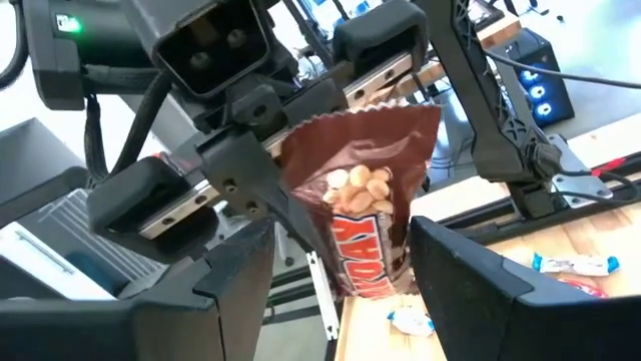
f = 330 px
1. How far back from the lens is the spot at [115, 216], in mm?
146
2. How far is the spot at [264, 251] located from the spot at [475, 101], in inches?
16.0
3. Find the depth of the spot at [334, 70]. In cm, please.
16.2
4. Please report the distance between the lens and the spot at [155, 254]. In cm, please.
17.0
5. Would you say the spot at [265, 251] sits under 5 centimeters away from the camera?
no
